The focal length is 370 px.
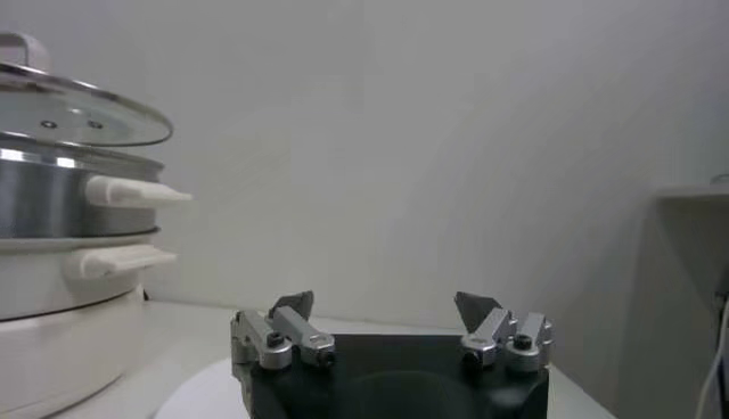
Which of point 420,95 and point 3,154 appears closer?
point 3,154

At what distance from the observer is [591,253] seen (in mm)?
638

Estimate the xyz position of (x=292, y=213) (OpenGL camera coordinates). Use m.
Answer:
(-0.132, -0.004, -0.646)

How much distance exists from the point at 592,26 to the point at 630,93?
5.13 inches

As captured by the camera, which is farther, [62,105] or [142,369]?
[142,369]

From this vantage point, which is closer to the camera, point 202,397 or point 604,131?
point 202,397

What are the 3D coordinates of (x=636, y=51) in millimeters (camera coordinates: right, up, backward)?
(452, 269, -624)

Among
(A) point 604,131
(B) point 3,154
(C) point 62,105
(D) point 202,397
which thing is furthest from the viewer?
(A) point 604,131

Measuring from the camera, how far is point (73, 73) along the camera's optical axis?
651mm

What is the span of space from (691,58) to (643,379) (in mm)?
553

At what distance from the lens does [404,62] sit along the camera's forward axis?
0.635 metres

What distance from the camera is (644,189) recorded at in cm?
63.2

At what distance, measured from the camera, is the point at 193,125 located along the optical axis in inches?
25.53

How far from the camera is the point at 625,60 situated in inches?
24.59

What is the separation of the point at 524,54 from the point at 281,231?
0.514 metres

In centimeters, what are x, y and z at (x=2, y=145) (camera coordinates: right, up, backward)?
(-24.8, 4.5, -25.1)

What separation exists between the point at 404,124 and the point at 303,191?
0.209 metres

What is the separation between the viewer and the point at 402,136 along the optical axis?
2.094ft

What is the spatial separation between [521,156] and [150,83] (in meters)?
0.656

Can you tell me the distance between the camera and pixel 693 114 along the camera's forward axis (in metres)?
0.626

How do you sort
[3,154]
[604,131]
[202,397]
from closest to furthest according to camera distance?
[3,154] → [202,397] → [604,131]

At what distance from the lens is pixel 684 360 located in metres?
0.638

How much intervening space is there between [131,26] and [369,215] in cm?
53.4
